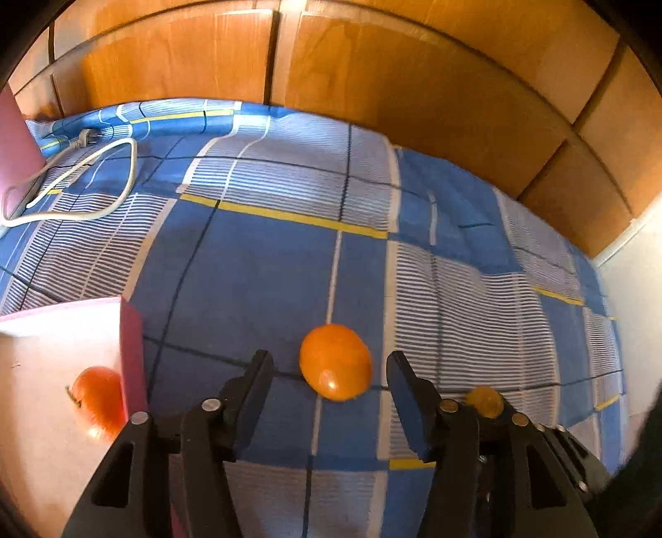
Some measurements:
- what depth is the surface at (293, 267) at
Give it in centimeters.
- approximately 16.4 centimeters
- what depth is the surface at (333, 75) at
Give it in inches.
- approximately 7.8 inches
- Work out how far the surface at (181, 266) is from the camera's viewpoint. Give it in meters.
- approximately 0.145 meters
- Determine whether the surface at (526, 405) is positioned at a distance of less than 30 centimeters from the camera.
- yes
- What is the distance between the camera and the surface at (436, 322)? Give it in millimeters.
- approximately 167 millimeters
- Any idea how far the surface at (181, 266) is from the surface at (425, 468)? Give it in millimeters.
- approximately 199 millimeters
